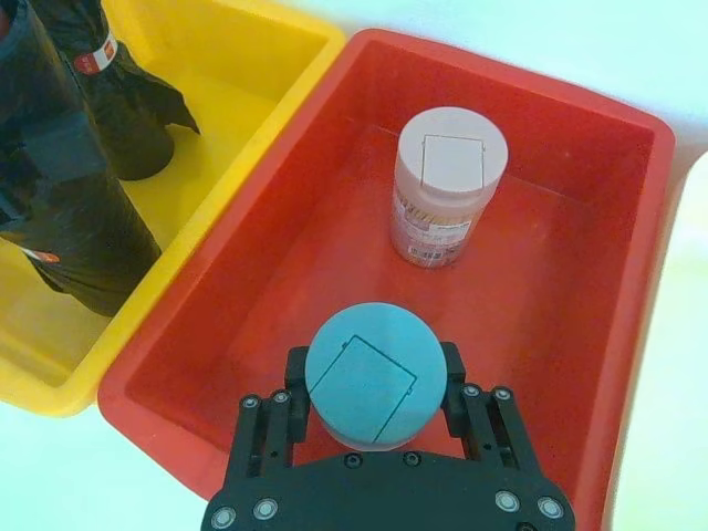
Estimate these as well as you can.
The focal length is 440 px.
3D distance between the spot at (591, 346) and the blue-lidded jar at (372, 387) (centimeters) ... 10.1
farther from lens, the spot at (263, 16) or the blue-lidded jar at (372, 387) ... spot at (263, 16)
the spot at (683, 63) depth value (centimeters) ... 21.1
